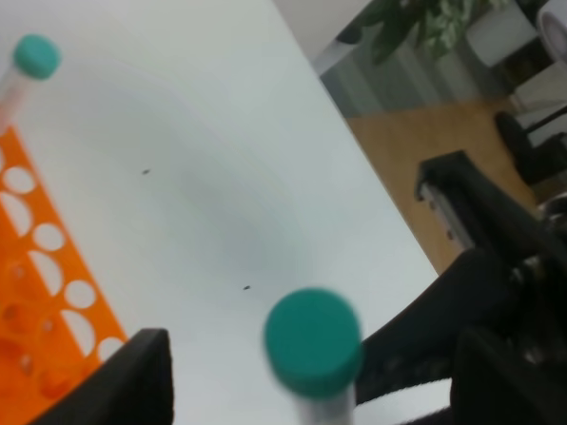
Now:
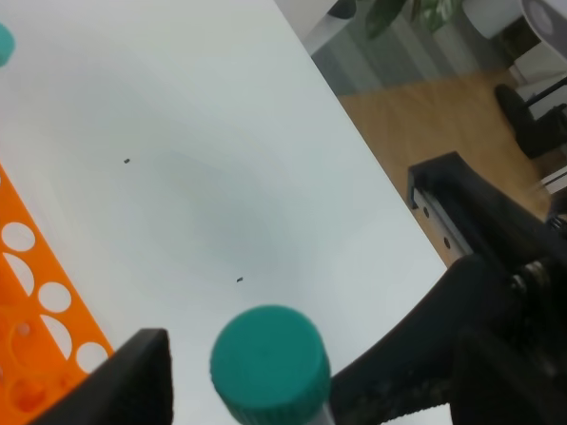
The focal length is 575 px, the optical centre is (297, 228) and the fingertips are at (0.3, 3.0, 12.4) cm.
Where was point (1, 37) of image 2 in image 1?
[48, 52]
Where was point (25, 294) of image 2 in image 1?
[52, 291]
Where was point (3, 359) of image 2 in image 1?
[30, 350]
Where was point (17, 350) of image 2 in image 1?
[43, 342]
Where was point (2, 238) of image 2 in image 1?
[34, 237]
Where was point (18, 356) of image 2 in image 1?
[44, 347]
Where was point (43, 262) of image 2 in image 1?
[71, 261]
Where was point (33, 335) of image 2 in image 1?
[57, 329]
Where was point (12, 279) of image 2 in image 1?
[41, 276]
